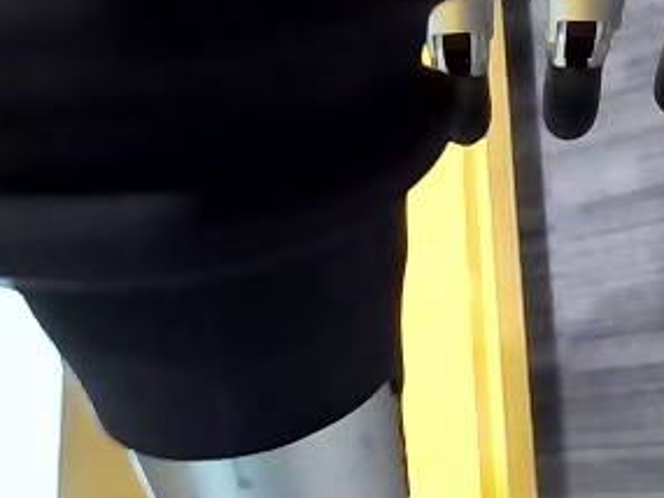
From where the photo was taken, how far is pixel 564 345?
63.3cm

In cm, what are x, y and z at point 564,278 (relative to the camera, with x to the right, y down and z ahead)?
(22.1, 2.7, 64.6)

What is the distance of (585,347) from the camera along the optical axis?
2.036ft

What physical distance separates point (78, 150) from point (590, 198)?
0.654m

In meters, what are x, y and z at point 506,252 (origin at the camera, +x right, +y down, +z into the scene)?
(0.126, 0.002, 0.499)

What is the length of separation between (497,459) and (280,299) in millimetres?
429

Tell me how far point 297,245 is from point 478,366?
1.416 ft

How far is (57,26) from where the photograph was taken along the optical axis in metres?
0.045

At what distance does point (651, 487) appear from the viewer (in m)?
0.561

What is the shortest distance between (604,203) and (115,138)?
64.9 centimetres

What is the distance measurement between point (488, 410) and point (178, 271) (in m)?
0.433

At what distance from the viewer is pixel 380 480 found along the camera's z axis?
0.199 feet

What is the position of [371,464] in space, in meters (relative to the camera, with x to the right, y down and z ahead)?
(0.003, 0.018, 0.059)

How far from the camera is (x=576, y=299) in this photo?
0.635 meters

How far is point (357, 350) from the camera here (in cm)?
5.6

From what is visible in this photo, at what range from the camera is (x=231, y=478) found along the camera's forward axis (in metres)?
0.054

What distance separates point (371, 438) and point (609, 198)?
2.082 feet

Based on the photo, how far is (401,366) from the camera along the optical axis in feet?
0.211
